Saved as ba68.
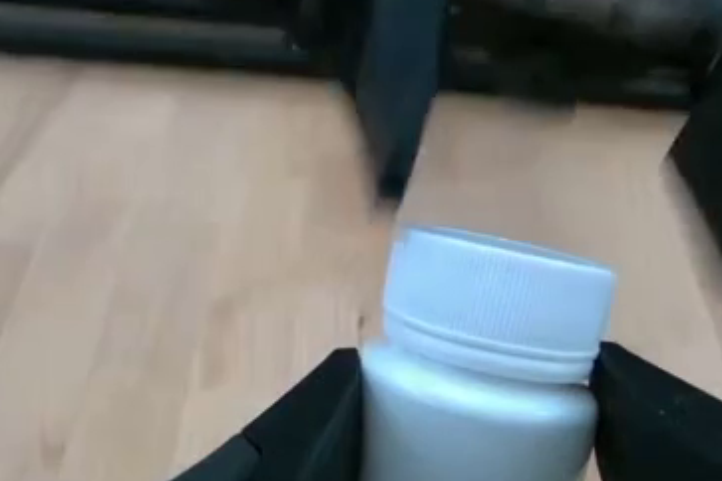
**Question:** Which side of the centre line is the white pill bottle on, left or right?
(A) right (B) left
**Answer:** A

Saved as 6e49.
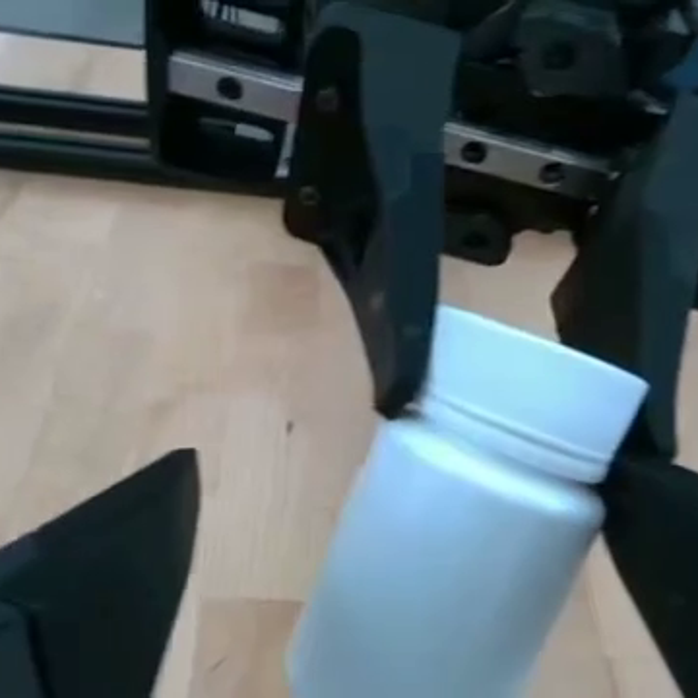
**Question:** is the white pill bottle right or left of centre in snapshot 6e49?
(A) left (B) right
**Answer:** B

